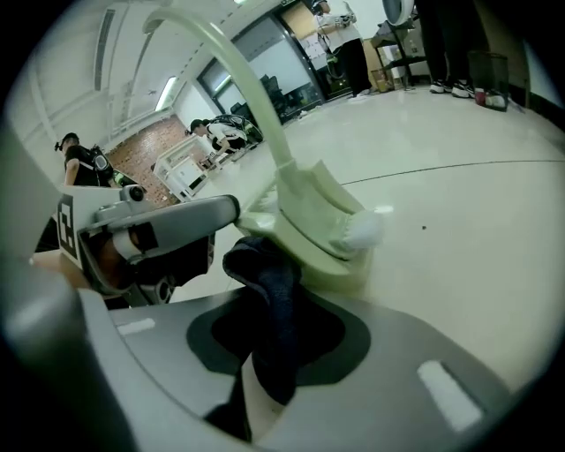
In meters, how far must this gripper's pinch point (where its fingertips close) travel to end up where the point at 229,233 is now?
0.269

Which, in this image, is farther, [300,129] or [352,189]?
[300,129]

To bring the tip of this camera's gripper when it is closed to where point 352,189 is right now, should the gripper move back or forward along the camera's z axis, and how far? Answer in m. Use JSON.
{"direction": "forward", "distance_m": 0.117}

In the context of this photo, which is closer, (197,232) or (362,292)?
(197,232)

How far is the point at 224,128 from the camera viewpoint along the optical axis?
148.1cm

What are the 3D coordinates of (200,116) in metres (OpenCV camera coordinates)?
(-2.451, -3.107, 2.991)

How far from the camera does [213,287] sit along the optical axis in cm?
23.8

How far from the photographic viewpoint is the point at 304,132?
78.2cm

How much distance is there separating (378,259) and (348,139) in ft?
1.404

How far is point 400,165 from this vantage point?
195mm

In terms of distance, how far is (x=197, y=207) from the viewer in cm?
7.7

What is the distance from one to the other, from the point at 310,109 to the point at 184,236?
3.744 m

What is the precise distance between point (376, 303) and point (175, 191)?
2752 mm

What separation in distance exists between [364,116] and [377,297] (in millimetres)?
786

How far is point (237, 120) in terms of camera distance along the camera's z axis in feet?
5.052

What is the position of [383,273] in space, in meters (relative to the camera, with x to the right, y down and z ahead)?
(0.109, 0.057, 0.118)

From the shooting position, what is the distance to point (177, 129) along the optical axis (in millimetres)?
3052

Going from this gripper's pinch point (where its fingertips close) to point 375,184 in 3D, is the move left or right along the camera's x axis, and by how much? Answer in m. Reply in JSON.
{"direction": "right", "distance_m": 0.169}

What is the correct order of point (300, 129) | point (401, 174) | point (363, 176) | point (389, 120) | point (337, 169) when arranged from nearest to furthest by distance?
point (401, 174)
point (363, 176)
point (337, 169)
point (389, 120)
point (300, 129)

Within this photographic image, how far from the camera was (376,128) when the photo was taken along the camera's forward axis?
346 millimetres

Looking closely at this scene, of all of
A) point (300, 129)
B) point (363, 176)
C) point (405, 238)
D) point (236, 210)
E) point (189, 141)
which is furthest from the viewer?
point (189, 141)

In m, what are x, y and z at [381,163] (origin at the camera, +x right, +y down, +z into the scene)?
(0.204, -0.118, 0.225)

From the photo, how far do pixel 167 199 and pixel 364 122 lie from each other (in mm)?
4149

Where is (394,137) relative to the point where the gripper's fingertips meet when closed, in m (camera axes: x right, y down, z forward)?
(0.309, -0.281, 0.156)

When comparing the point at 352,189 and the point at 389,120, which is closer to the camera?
the point at 352,189

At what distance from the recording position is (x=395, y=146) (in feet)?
0.768

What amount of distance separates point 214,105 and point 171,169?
116.22 inches
